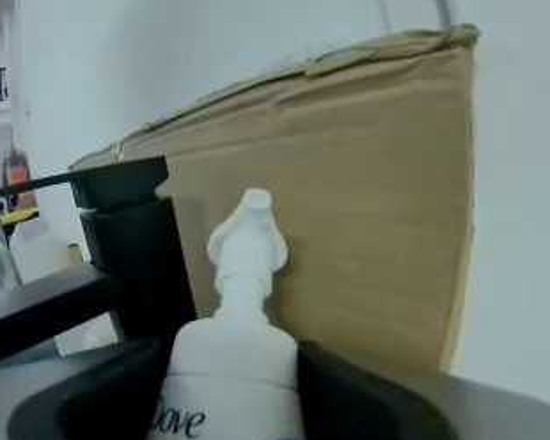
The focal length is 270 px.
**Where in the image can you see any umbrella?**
I don't see the umbrella anywhere in the frame.

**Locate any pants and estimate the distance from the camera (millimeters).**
No pants in view, so I can't say.

